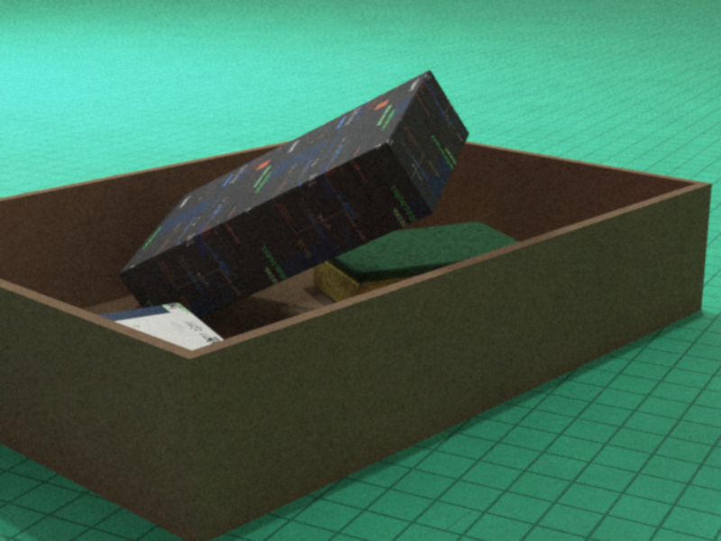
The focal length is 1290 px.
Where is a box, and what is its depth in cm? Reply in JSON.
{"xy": [303, 202], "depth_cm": 63.2}
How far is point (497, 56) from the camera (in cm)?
179.8
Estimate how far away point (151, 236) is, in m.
0.716
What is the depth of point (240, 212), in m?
0.649
